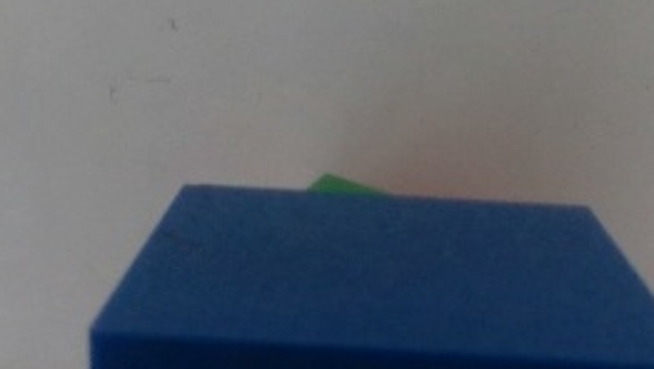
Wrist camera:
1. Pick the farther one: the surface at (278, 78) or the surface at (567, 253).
the surface at (278, 78)
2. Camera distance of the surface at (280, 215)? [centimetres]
14.7 centimeters
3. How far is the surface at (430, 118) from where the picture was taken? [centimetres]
24.0 centimeters
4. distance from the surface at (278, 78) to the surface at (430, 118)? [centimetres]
3.3 centimeters
